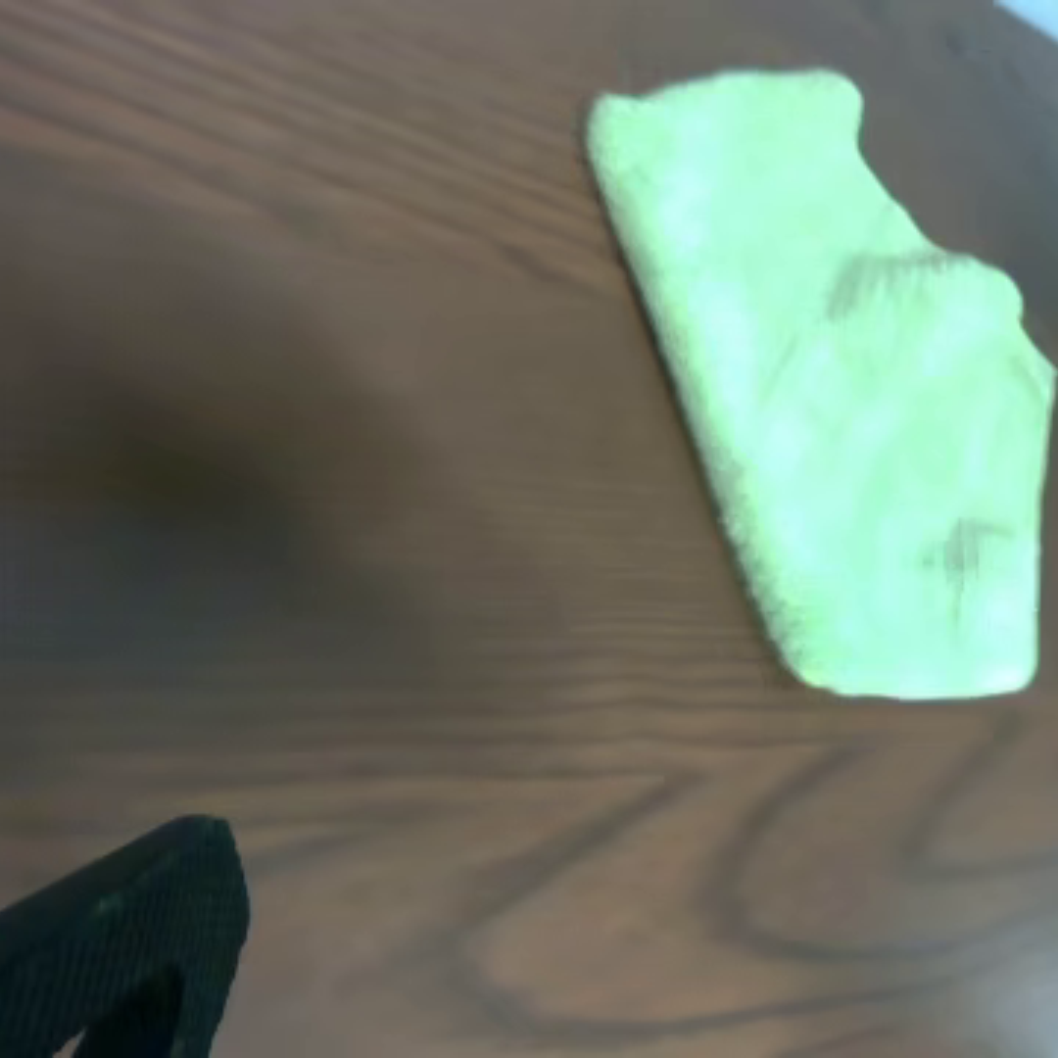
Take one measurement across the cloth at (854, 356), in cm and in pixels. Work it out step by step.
Physical size ≈ 31.4 cm
Endpoints: (749, 72), (980, 695)
Size in pixels = √((980 − 749)² + (695 − 72)²) = 664 px
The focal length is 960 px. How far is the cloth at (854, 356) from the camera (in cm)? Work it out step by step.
Depth = focal length × physical size / size in pixels = 960 × 31.4 / 664 = 45.4 cm
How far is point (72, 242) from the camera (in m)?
0.247
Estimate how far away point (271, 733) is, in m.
0.240
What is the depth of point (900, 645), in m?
0.388
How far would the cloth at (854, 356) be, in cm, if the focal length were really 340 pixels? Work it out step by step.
Depth = focal length × physical size / size in pixels = 340 × 31.4 / 664 = 16.1 cm
